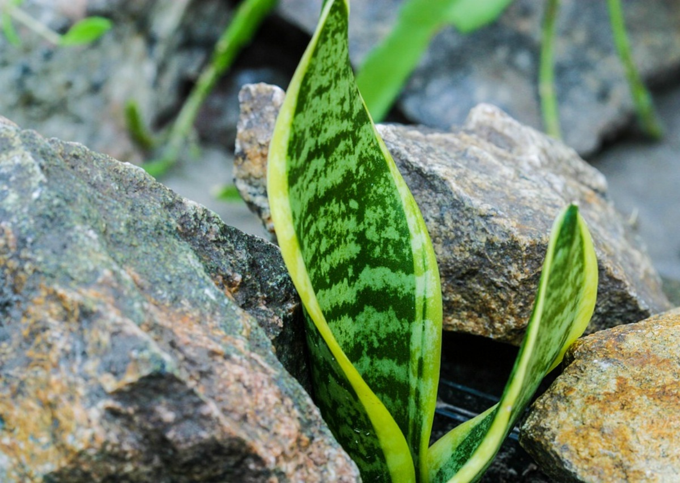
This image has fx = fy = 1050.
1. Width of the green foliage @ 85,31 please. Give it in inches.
0.5 inches
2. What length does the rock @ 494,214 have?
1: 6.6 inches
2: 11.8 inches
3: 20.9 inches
1: 6.6 inches
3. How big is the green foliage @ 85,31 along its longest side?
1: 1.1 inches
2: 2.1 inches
1: 1.1 inches
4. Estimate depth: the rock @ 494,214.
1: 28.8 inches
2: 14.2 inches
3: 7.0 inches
2: 14.2 inches
